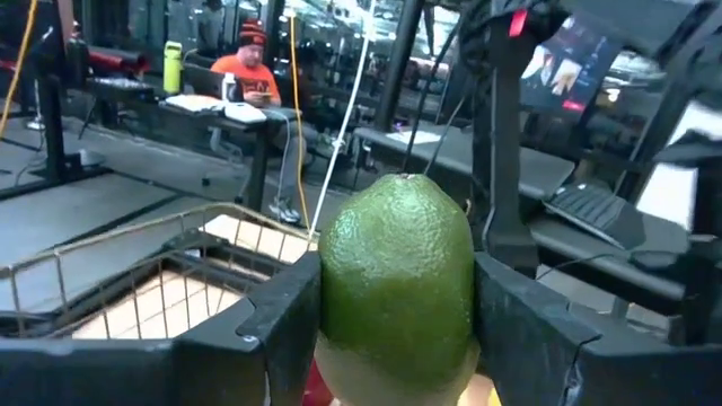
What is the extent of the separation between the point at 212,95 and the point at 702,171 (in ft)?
6.537

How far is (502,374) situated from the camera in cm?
8.5

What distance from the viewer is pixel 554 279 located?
0.670 meters

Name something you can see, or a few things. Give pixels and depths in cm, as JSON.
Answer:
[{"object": "green lime", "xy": [396, 271], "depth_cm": 9.0}]

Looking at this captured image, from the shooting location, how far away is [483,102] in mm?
393

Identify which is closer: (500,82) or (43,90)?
(500,82)

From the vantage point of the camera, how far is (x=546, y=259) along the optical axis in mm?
678

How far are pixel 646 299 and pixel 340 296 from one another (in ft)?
2.329

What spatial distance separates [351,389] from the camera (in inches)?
3.85

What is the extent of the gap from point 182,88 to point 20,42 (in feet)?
2.086

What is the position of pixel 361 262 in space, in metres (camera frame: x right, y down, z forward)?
(-0.001, 0.014, 0.092)

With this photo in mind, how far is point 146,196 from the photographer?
2.373m

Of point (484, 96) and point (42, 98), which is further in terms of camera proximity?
point (42, 98)

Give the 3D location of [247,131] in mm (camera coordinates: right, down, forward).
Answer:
(-529, -344, 1654)

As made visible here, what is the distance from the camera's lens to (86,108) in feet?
10.249

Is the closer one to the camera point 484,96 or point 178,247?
point 484,96

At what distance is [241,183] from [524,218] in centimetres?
254.1

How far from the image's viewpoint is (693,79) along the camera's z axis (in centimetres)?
21.9
